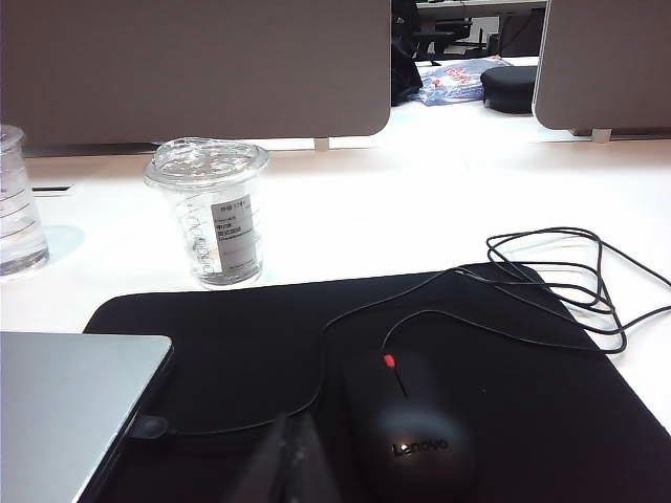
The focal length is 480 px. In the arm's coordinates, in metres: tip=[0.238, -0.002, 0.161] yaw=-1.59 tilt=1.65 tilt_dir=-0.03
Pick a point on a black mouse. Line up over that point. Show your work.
Black mouse: at (408, 430)
Where the gripper would land: below the picture
Error right in the picture ≈ 0.035 m
Error up in the picture ≈ 0.097 m
Picture right, in the arm's axes = (cos(yaw), sin(yaw)) = (cos(-1.59), sin(-1.59)) = (-0.019, -1.000)
Picture up, in the arm's axes = (-sin(yaw), cos(yaw)) = (1.000, -0.019)
Move = error right × picture right + error up × picture up = 0.035 × (-0.019, -1.000) + 0.097 × (1.000, -0.019) = (0.096, -0.037) m
New position = tip + move = (0.238, -0.002) + (0.096, -0.037) = (0.334, -0.039) m
Length of the move = √(0.096² + (-0.037)²) = 0.103 m
Lined up before moving (within 0.02 m)? 0.103 ≥ 0.02, so no
